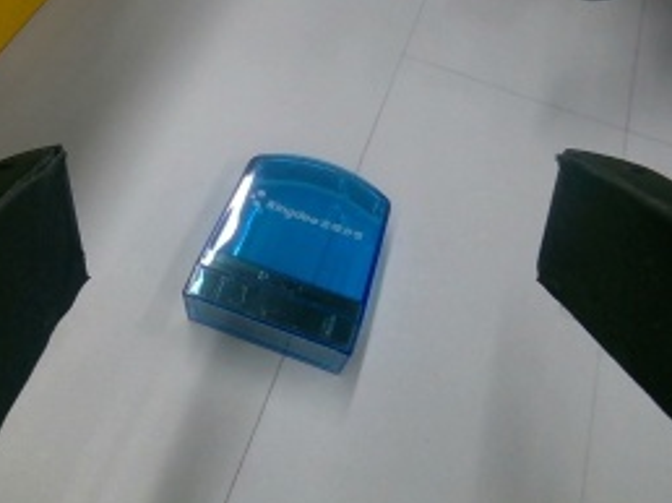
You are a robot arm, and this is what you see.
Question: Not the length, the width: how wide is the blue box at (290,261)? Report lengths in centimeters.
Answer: Approximately 5.0 centimeters.

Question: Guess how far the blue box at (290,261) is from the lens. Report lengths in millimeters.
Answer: Approximately 164 millimeters.

